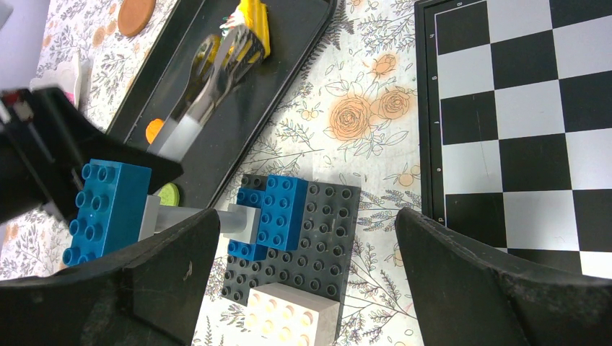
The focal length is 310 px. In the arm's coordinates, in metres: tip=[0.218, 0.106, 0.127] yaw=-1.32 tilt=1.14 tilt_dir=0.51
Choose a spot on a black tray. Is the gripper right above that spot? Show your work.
Black tray: at (298, 17)
Going straight down, the gripper lands at: (383, 223)
Offset right in the image ≈ -0.080 m
Offset up in the image ≈ 0.222 m
Image right, in the arm's axes = (cos(yaw), sin(yaw)) = (cos(-1.32), sin(-1.32)) = (0.248, -0.969)
Image up, in the arm's axes = (-sin(yaw), cos(yaw)) = (0.969, 0.248)
Move = offset right × image right + offset up × image up = -0.080 × (0.248, -0.969) + 0.222 × (0.969, 0.248) = (0.195, 0.133) m
Target = tip + move = (0.218, 0.106) + (0.195, 0.133) = (0.413, 0.239) m
Distance to move = √(0.195² + 0.133²) = 0.236 m
Lined up (within 0.02 m)? 0.236 ≥ 0.02, so no
